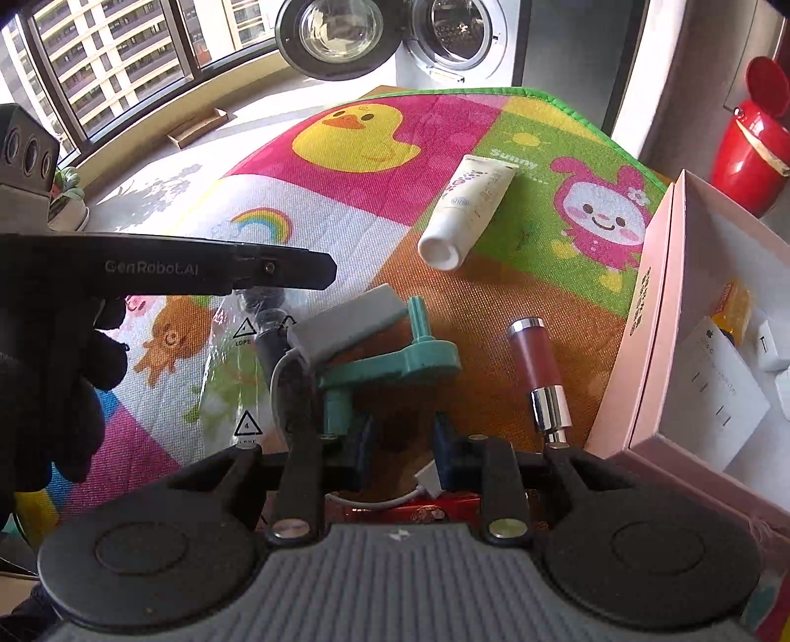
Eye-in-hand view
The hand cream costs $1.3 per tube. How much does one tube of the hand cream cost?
$1.3
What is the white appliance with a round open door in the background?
A washing machine
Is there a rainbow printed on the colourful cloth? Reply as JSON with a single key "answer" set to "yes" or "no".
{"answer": "yes"}
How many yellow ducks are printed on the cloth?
One duck
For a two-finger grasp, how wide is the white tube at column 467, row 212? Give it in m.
0.035 metres
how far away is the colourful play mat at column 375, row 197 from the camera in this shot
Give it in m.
0.256 metres
